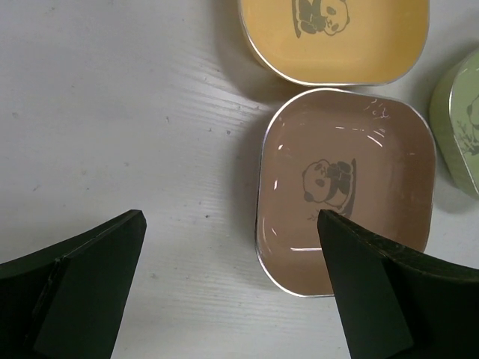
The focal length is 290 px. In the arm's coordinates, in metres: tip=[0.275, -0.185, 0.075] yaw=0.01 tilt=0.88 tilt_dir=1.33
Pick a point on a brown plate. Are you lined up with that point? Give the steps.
Brown plate: at (344, 187)
Going straight down, the gripper lands at: (209, 203)
Gap right in the image ≈ 0.112 m
Gap up in the image ≈ 0.009 m
Image right, in the arm's axes = (cos(yaw), sin(yaw)) = (cos(0.01), sin(0.01)) = (1.000, 0.010)
Image up, in the arm's axes = (-sin(yaw), cos(yaw)) = (-0.010, 1.000)
Move = gap right × image right + gap up × image up = 0.112 × (1.000, 0.010) + 0.009 × (-0.010, 1.000) = (0.112, 0.010) m
Goal = tip + move = (0.275, -0.185) + (0.112, 0.010) = (0.387, -0.175) m
Distance to move = √(0.112² + 0.010²) = 0.112 m
Lined up (within 0.02 m)? 0.112 ≥ 0.02, so no
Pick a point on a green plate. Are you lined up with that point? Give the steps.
Green plate: at (460, 120)
Going straight down, the gripper lands at: (209, 203)
Gap right in the image ≈ 0.236 m
Gap up in the image ≈ 0.068 m
Image right, in the arm's axes = (cos(yaw), sin(yaw)) = (cos(0.01), sin(0.01)) = (1.000, 0.010)
Image up, in the arm's axes = (-sin(yaw), cos(yaw)) = (-0.010, 1.000)
Move = gap right × image right + gap up × image up = 0.236 × (1.000, 0.010) + 0.068 × (-0.010, 1.000) = (0.235, 0.070) m
Goal = tip + move = (0.275, -0.185) + (0.235, 0.070) = (0.510, -0.115) m
Distance to move = √(0.235² + 0.070²) = 0.245 m
Lined up (within 0.02 m)? 0.245 ≥ 0.02, so no
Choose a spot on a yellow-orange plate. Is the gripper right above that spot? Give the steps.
Yellow-orange plate: at (332, 37)
Going straight down, the gripper lands at: (209, 203)
Gap right in the image ≈ 0.097 m
Gap up in the image ≈ 0.125 m
Image right, in the arm's axes = (cos(yaw), sin(yaw)) = (cos(0.01), sin(0.01)) = (1.000, 0.010)
Image up, in the arm's axes = (-sin(yaw), cos(yaw)) = (-0.010, 1.000)
Move = gap right × image right + gap up × image up = 0.097 × (1.000, 0.010) + 0.125 × (-0.010, 1.000) = (0.096, 0.126) m
Goal = tip + move = (0.275, -0.185) + (0.096, 0.126) = (0.371, -0.059) m
Distance to move = √(0.096² + 0.126²) = 0.158 m
Lined up (within 0.02 m)? 0.158 ≥ 0.02, so no
